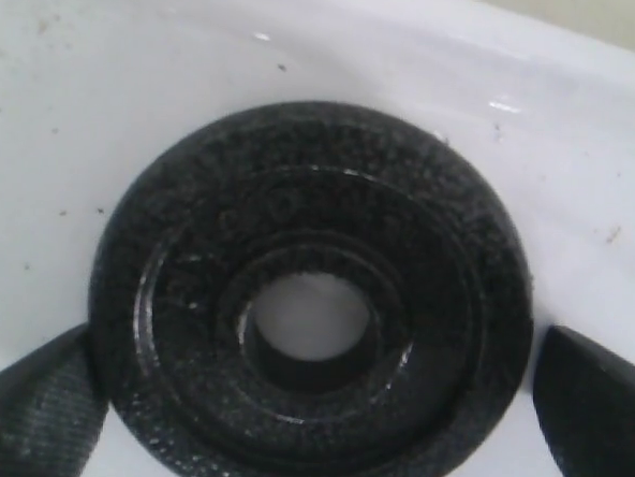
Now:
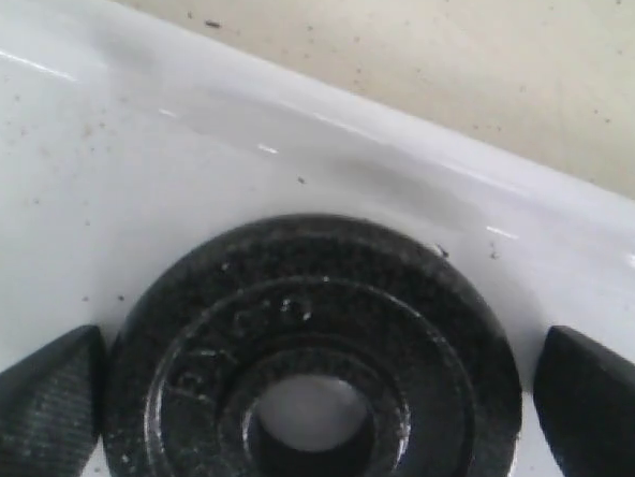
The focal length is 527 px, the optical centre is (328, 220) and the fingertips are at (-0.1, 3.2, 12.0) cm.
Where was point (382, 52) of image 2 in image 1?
out of view
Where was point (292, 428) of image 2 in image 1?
[292, 337]
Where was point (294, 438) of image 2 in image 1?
[294, 348]
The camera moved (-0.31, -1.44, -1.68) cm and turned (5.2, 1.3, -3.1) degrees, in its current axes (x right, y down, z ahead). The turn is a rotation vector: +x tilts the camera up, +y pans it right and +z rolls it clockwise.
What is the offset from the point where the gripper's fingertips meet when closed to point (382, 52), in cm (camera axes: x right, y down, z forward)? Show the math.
In image 1: out of view, so can't triangulate
Depth ≈ 10.3 cm
Right of the camera = (x - centre x) * depth / focal length = (382 - 328) * 10.3 / 527 = 1.1 cm
Down from the camera = (y - centre y) * depth / focal length = (52 - 220) * 10.3 / 527 = -3.3 cm
Offset = (right, down, depth) - fingertips = (1.1, -3.3, 10.3) - (-0.1, 3.2, 12.0) = (1.2, -6.5, -1.7) cm
Would the fingertips close on that exact spot? no
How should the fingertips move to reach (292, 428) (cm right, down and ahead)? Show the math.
In image 1: (292, 337)
Lens distortion: small
Corrected for the turn = (292, 337) rotated by (-5.2, -1.3, 3.1) degrees = (271, 386)
Parallax in y = 386 - 428 = -42 px
Pixels from centre = 386 - 220 = 166 px
Depth = (focal length * move down - pixels from centre * move ahead) / parallax = (527 * (-1.44) - 166 * (-1.68)) / (-42) = (-758.88 - (-278.88)) / (-42) = -480 / (-42) = 11.4 cm
Right of the camera = (x - centre x) * depth / focal length = (292 - 328) * 11.4 / 527 = -0.8 cm
Down from the camera = (y - centre y) * depth / focal length = (428 - 220) * 11.4 / 527 = 4.5 cm
Offset = (right, down, depth) - fingertips = (-0.8, 4.5, 11.4) - (-0.1, 3.2, 12.0) = (-0.7, 1.3, -0.6) cm
Would the fingertips close on that exact spot? yes
